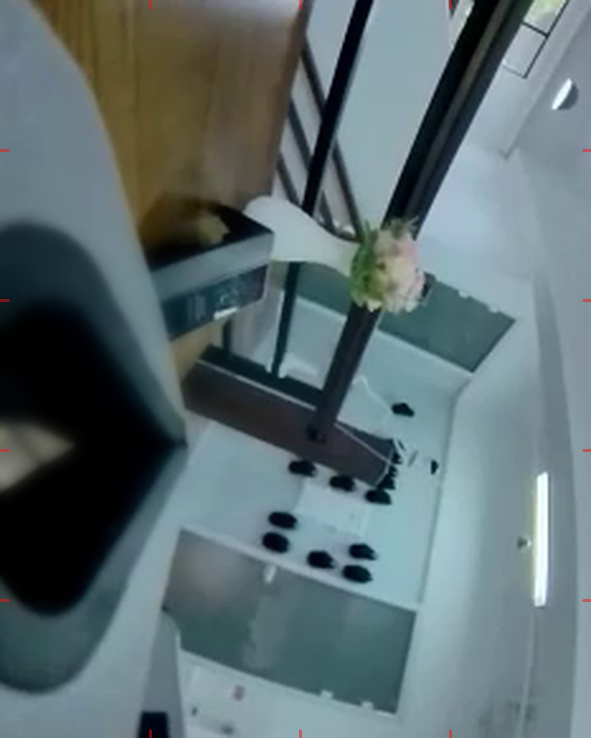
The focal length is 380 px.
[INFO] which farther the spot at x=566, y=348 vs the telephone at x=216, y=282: spot at x=566, y=348
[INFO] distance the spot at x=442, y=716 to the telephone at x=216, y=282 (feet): 13.1
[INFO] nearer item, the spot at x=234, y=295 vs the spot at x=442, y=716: spot at x=234, y=295
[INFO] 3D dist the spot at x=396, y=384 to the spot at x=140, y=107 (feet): 15.1
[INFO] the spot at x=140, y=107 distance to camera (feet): 1.3
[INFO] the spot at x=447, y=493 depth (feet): 12.7
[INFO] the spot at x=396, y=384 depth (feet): 15.5
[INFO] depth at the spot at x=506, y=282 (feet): 11.9
